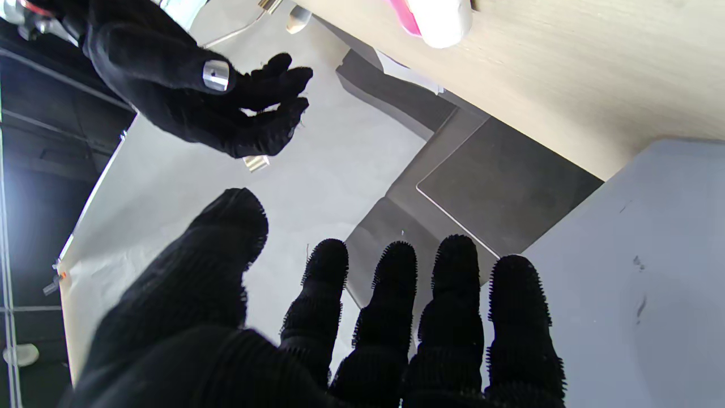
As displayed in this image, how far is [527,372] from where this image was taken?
8.8 cm

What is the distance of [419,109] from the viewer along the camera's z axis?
0.623m

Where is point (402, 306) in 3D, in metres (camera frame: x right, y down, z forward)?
(0.019, 0.037, 0.122)

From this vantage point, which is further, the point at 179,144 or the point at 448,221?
the point at 179,144

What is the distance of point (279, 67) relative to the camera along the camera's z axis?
0.872ft

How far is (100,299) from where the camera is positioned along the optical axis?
89.9 centimetres

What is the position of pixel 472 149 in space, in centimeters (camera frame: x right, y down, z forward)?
(20.3, -10.7, 53.0)

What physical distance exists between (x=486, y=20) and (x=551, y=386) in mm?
285

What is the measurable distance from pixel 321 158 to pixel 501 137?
1.201 ft

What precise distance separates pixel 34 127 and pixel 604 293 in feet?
16.439

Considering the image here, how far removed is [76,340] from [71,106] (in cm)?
461.9

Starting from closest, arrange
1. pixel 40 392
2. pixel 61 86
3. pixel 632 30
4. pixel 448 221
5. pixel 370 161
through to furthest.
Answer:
pixel 632 30 → pixel 448 221 → pixel 370 161 → pixel 40 392 → pixel 61 86

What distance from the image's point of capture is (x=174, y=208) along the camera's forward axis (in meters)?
0.891

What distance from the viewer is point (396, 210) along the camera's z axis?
21.82 inches

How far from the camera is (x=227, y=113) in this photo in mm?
237

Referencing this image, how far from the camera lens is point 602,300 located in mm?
182

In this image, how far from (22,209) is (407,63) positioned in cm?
375.1

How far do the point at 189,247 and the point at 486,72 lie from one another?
14.44 inches

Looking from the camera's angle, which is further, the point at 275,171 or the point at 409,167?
the point at 275,171

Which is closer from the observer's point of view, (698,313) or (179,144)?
(698,313)

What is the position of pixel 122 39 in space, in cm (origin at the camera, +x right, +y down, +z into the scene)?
(-13.1, -9.7, 17.3)

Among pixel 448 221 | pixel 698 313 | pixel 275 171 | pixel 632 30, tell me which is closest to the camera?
pixel 698 313

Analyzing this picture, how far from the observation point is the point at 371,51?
709mm
